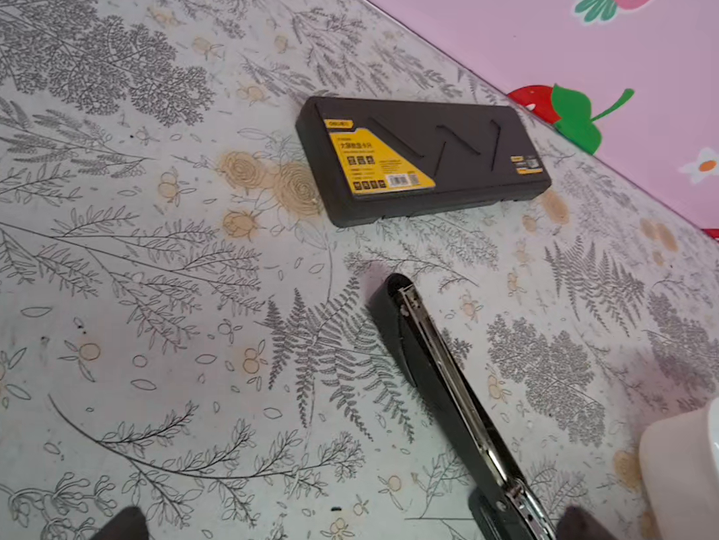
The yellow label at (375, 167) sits 32 centimetres from the camera.
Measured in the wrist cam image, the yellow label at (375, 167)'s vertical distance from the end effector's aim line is 1 centimetre up.
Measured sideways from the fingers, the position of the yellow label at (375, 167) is 2 centimetres to the right.
